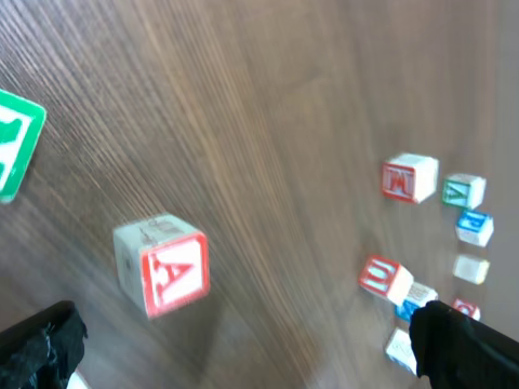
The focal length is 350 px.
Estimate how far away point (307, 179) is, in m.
0.231
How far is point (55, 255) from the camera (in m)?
0.140
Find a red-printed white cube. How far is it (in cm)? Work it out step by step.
Pixel: (385, 279)
Edges: (365, 268), (409, 290)
Apparent size = sqrt((409 - 365)**2 + (290 - 268)**2) = 49 px
Physical size ~ 4.2 cm
Depth = focal length * physical size / apparent size = 350 * 4.2 / 49 = 30.0 cm
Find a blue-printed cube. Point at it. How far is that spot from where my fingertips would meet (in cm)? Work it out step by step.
Where the fingertips would meet: at (248, 319), depth ~ 9.5 cm
Blue-printed cube: at (474, 226), depth ~ 42.8 cm
Ahead = object depth - fingertip depth = 42.8 - 9.5 = 33.3 cm
Right of the fingertips ~ 27.4 cm
Down from the fingertips ~ 0.4 cm
Straight-line distance = sqrt(ahead**2 + right**2 + down**2) = sqrt(33.3**2 + 27.4**2 + 0.4**2) = 43.1 cm
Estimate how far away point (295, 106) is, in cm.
20.8
